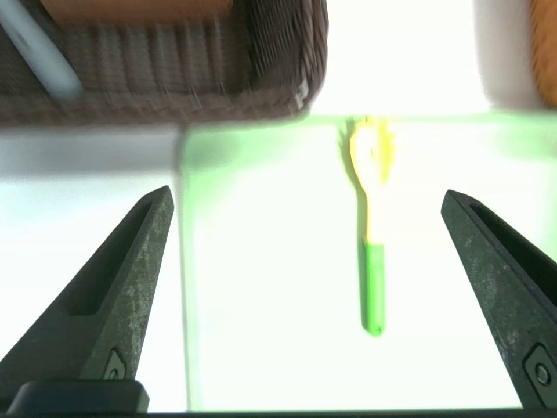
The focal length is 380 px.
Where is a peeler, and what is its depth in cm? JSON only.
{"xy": [36, 51], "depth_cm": 25.5}
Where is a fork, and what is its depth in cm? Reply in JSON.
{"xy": [373, 278], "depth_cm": 29.8}
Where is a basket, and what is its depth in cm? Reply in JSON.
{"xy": [141, 104], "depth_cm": 20.1}
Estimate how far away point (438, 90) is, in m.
0.331
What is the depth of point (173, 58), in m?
0.293
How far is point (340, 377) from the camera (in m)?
0.302
